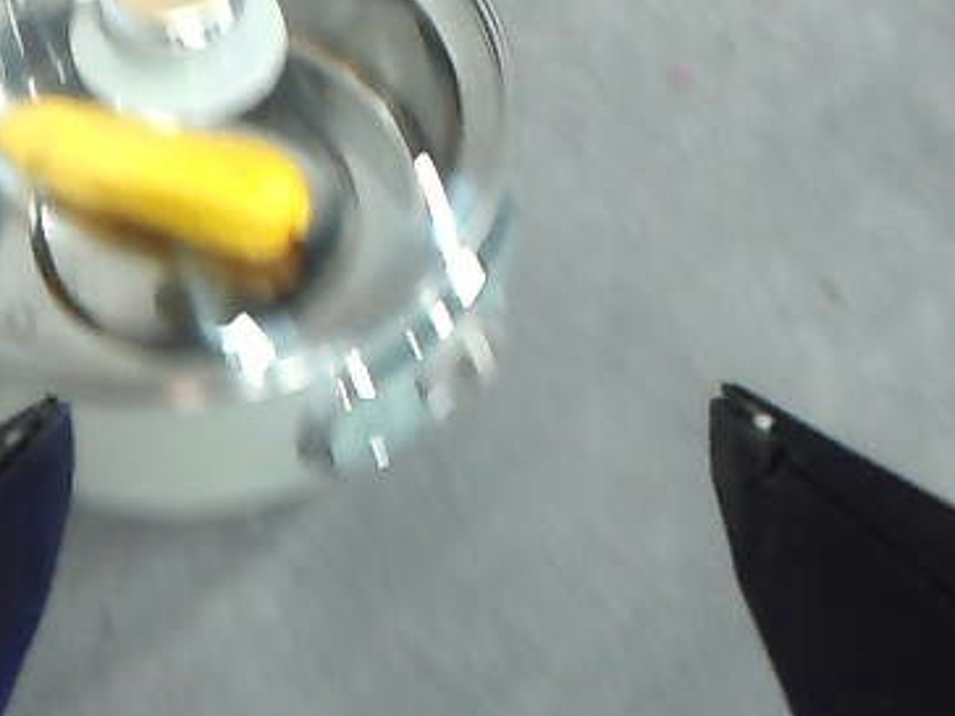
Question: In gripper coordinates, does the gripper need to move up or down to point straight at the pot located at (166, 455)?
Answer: Down

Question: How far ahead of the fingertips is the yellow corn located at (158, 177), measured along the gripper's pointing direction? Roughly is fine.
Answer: 33 centimeters

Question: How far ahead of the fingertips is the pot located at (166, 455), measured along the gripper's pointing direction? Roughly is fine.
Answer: 23 centimeters

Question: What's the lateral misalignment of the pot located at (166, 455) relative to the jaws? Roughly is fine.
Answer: Left: 8 centimeters

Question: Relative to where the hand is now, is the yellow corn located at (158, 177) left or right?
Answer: Left

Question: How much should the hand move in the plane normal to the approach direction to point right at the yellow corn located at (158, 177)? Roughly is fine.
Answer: Left: 9 centimeters, down: 9 centimeters

